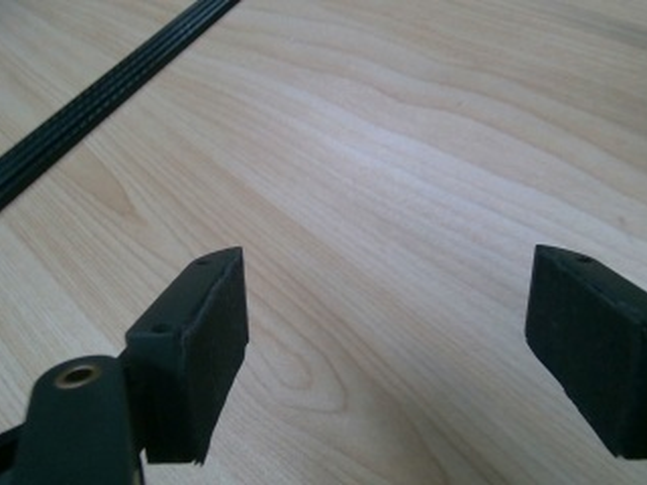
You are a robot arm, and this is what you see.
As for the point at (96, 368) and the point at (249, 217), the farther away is the point at (249, 217).
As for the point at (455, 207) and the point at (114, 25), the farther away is the point at (114, 25).
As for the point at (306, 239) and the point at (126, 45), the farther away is the point at (126, 45).
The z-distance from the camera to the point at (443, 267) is 14.7 cm.
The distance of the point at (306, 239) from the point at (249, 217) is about 2.6 cm.
